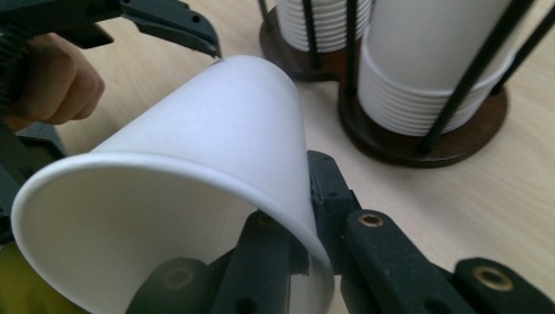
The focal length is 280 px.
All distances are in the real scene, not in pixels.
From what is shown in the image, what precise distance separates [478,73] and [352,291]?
102 mm

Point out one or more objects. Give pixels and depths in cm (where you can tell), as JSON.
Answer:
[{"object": "cup", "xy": [196, 190]}, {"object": "stacked rims", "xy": [418, 98], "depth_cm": 14.9}]

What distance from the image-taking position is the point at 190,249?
123 millimetres

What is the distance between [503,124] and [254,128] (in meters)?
0.189

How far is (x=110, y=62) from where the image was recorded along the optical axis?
0.947 ft

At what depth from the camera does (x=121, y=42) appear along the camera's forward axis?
300mm

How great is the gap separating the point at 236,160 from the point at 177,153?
13 millimetres

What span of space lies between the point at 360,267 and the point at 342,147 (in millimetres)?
143

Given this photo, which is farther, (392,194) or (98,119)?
(98,119)

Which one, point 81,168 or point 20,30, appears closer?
point 81,168

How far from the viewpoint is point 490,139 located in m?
0.172

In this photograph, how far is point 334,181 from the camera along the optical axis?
8.7 cm

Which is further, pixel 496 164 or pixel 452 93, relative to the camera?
pixel 496 164

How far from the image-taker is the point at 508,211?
6.39 inches

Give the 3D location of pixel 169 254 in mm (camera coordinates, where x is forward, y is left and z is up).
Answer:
(114, 43, -39)

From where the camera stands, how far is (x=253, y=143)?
0.072 metres

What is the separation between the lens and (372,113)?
0.610ft

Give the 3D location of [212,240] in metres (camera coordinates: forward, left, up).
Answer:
(0.135, 0.030, -0.039)
